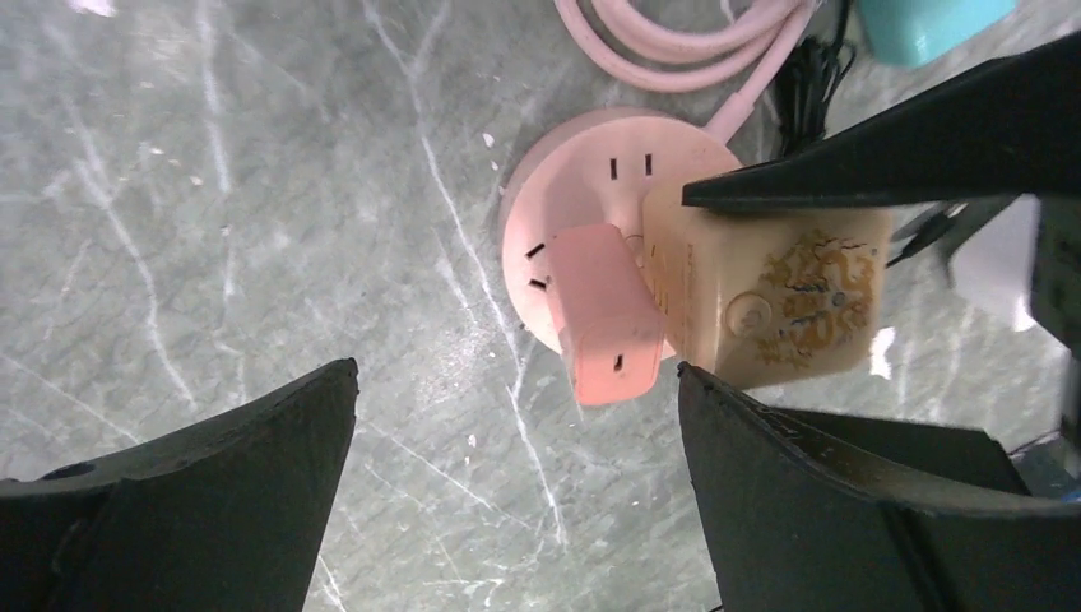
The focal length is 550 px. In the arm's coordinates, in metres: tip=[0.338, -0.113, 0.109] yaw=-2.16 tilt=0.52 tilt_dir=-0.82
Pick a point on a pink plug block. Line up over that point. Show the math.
Pink plug block: at (606, 315)
Spot straight below the gripper: (497, 268)
Offset right in the picture ~ 0.025 m
Offset up in the picture ~ 0.013 m (measured in the arm's xy plane; from this camera angle, the point appears below the landing spot)
Picture right, in the arm's axes = (cos(yaw), sin(yaw)) = (cos(-2.16), sin(-2.16)) = (-0.556, -0.831)
Picture up, in the arm's axes = (-sin(yaw), cos(yaw)) = (0.831, -0.556)
Move = offset right * picture right + offset up * picture up = 0.025 * (-0.556, -0.831) + 0.013 * (0.831, -0.556) = (-0.003, -0.028) m
Target = tip + move = (0.338, -0.113) + (-0.003, -0.028) = (0.335, -0.141) m
Distance to move = sqrt((-0.003)**2 + (-0.028)**2) = 0.028 m
Already lined up (within 0.02 m)? 0.028 >= 0.02, so no
